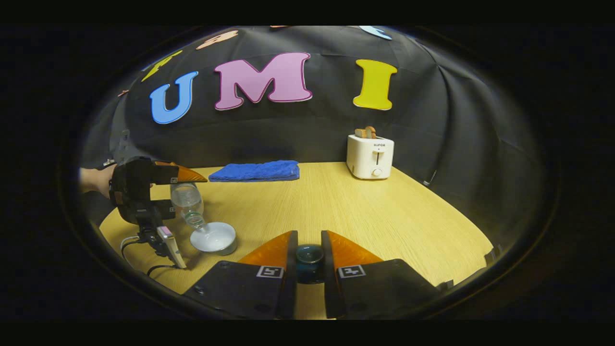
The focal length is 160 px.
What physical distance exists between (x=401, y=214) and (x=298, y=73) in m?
0.643

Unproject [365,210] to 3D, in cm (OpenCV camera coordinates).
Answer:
(14.4, 9.4, 35.8)

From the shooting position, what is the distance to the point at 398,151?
2.267 ft

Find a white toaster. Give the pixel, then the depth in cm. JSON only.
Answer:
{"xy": [370, 156], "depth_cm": 50.1}

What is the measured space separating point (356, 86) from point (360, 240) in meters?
0.626

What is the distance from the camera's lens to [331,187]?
0.492m

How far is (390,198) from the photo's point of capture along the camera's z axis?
0.401 metres

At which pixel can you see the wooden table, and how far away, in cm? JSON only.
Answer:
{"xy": [384, 211], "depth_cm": 34.2}

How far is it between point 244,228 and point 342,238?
25.0 centimetres

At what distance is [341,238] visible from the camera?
123mm

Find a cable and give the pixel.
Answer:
(157, 266)

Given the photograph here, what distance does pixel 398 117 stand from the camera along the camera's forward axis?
0.590 meters

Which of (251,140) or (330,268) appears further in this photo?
(251,140)

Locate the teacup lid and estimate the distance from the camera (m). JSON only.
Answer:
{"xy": [309, 259], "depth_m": 0.101}

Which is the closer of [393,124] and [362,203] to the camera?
[362,203]

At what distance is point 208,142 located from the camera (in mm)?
592

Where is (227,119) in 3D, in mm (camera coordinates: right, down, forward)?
(-345, -275, 547)

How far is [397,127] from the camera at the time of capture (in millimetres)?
621

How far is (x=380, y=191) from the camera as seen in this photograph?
0.450 metres

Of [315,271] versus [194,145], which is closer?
[315,271]

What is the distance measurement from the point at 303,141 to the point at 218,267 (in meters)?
0.641

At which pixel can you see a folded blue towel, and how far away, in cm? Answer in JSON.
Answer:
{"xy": [254, 171], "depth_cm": 59.0}
